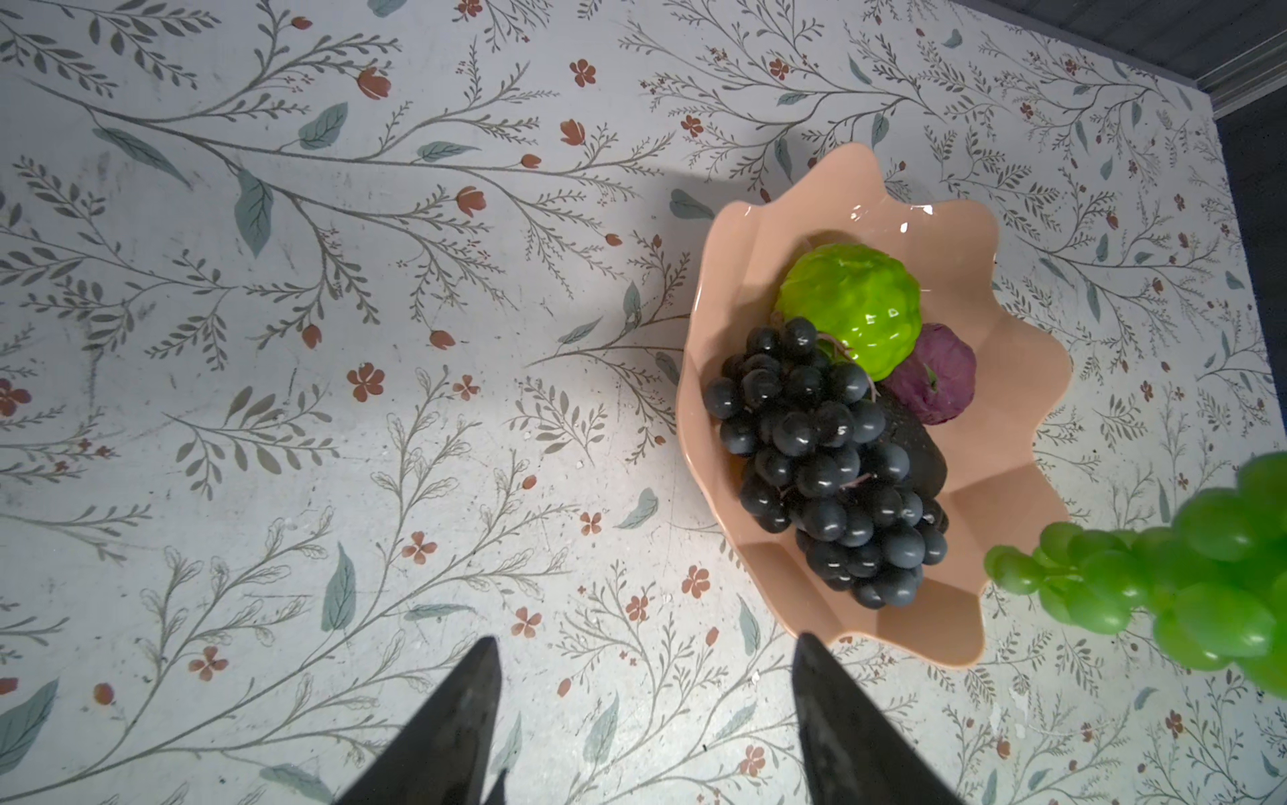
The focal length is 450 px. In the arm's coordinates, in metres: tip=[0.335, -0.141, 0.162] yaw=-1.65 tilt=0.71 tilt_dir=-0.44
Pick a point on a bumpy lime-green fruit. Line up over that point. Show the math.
Bumpy lime-green fruit: at (851, 289)
Spot straight below the gripper: (555, 565)
Gap right in the picture ≈ 0.132 m
Gap up in the picture ≈ 0.125 m
Picture right, in the arm's axes = (cos(yaw), sin(yaw)) = (cos(-1.65), sin(-1.65)) = (-0.079, -0.997)
Picture up, in the arm's axes = (-sin(yaw), cos(yaw)) = (0.997, -0.079)
Move = gap right · picture right + gap up · picture up = 0.132 · (-0.079, -0.997) + 0.125 · (0.997, -0.079) = (0.114, -0.141) m
New position = tip + move = (0.335, -0.141) + (0.114, -0.141) = (0.449, -0.282) m
Length of the move = √(0.114² + (-0.141)²) = 0.181 m
Lined up already (within 0.02 m)? 0.181 ≥ 0.02, so no
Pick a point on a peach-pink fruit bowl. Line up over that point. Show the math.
Peach-pink fruit bowl: at (999, 498)
Spot straight below the gripper: (555, 565)
Gap right in the picture ≈ 0.256 m
Gap up in the picture ≈ 0.029 m
Picture right, in the arm's axes = (cos(yaw), sin(yaw)) = (cos(-1.65), sin(-1.65)) = (-0.079, -0.997)
Picture up, in the arm's axes = (-sin(yaw), cos(yaw)) = (0.997, -0.079)
Move = gap right · picture right + gap up · picture up = 0.256 · (-0.079, -0.997) + 0.029 · (0.997, -0.079) = (0.009, -0.258) m
New position = tip + move = (0.335, -0.141) + (0.009, -0.258) = (0.344, -0.399) m
Length of the move = √(0.009² + (-0.258)²) = 0.258 m
Lined up already (within 0.02 m)? 0.258 ≥ 0.02, so no
